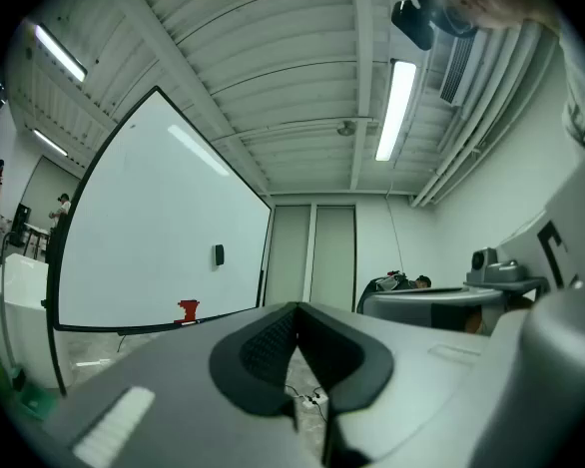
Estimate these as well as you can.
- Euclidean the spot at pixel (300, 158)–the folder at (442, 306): Folder not visible.
